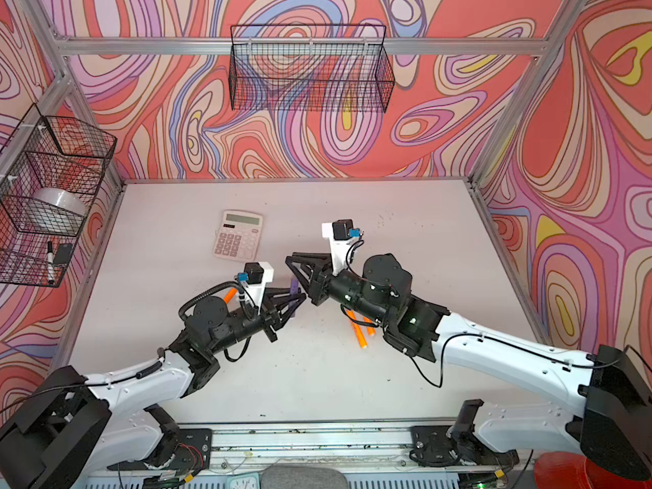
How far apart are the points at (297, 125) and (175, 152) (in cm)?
39.2
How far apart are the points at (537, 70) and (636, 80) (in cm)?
28.8
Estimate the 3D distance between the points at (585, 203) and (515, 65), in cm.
40.9
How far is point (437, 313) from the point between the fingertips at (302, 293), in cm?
26.3
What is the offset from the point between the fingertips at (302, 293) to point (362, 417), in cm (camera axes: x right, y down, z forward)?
13.1, 27.2, 4.8
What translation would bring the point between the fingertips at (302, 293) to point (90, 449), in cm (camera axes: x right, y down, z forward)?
-26.4, 12.0, -31.0
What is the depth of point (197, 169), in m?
1.242
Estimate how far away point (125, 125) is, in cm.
111.1
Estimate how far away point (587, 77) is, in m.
0.836
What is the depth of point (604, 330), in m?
0.775
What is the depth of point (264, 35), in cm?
93.6
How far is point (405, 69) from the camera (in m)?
1.014
